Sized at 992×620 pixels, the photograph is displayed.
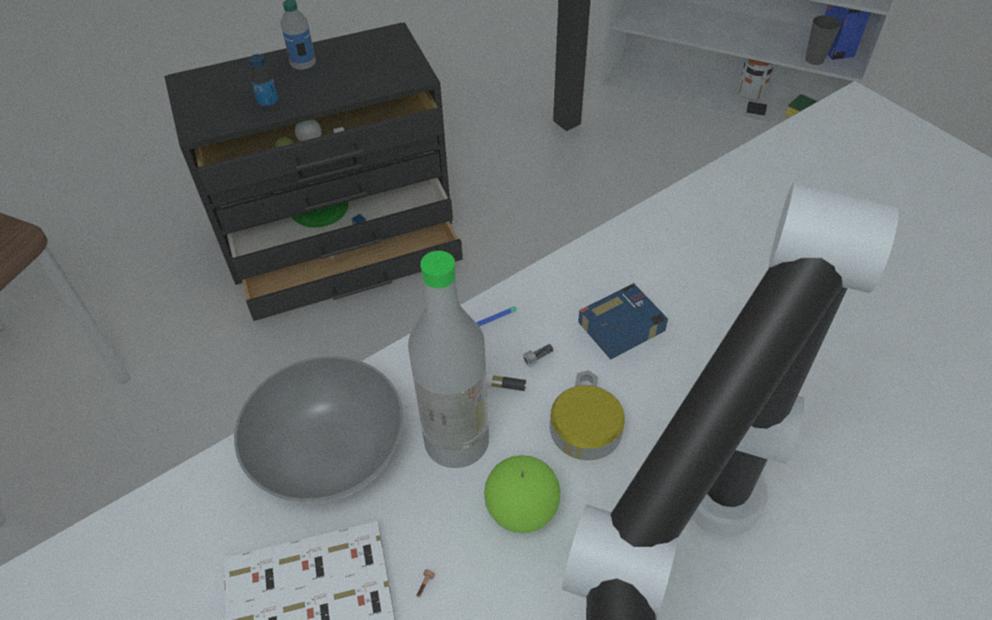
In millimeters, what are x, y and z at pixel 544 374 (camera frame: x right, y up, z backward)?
(60, -80, -1004)

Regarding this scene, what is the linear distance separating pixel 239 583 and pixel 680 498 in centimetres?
48.3

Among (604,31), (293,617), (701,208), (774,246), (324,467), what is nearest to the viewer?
(774,246)

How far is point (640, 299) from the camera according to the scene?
104.3 centimetres

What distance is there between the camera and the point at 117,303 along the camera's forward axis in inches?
78.82

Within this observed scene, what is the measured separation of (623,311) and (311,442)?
0.41 m

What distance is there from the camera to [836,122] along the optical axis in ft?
4.29

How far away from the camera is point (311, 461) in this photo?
92.8cm

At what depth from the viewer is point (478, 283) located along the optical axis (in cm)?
202.2

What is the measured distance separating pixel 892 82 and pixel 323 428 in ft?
7.49

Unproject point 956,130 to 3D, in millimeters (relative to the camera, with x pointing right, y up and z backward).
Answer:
(1341, 522, -2366)

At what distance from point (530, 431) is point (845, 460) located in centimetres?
35.8

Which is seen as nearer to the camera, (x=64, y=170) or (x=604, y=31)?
(x=64, y=170)

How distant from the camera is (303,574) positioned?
0.83 meters

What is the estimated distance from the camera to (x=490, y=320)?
3.458 ft

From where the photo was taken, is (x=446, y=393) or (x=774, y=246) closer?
(x=774, y=246)

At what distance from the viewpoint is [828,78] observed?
8.011ft
